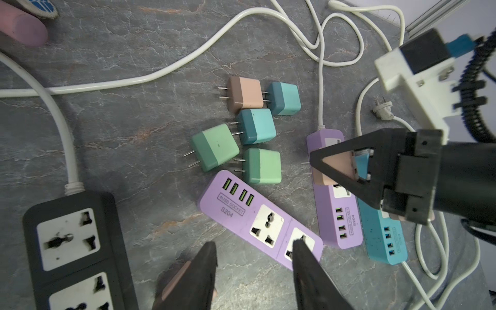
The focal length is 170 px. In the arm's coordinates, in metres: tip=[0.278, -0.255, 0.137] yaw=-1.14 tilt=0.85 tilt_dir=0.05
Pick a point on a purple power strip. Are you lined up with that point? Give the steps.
Purple power strip: pixel (235, 209)
Where the gripper would land if it went straight down: (208, 230)
Gap right in the picture ≈ 0.022 m
Gap up in the picture ≈ 0.022 m
Picture right, in the arm's axes = (cos(yaw), sin(yaw)) = (cos(-1.14), sin(-1.14)) = (0.418, -0.909)
Picture up, in the arm's axes = (-sin(yaw), cos(yaw)) = (0.909, 0.418)
Move = gap right × picture right + gap up × picture up = 0.022 × (0.418, -0.909) + 0.022 × (0.909, 0.418) = (0.029, -0.011) m
New position = tip + move = (0.278, -0.255) + (0.029, -0.011) = (0.307, -0.266) m
Length of the move = √(0.029² + (-0.011)²) = 0.031 m
Lined up (within 0.02 m)? 0.031 ≥ 0.02, so no
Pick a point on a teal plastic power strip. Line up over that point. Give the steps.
Teal plastic power strip: pixel (383, 230)
Where the gripper would land if it went straight down: (208, 230)
Gap right in the picture ≈ 0.254 m
Gap up in the picture ≈ -0.008 m
Picture right, in the arm's axes = (cos(yaw), sin(yaw)) = (cos(-1.14), sin(-1.14)) = (0.418, -0.909)
Picture up, in the arm's axes = (-sin(yaw), cos(yaw)) = (0.909, 0.418)
Move = gap right × picture right + gap up × picture up = 0.254 × (0.418, -0.909) + (-0.008) × (0.909, 0.418) = (0.099, -0.234) m
New position = tip + move = (0.278, -0.255) + (0.099, -0.234) = (0.377, -0.489) m
Length of the move = √(0.099² + (-0.234)²) = 0.254 m
Lined up before moving (within 0.02 m)? 0.254 ≥ 0.02, so no
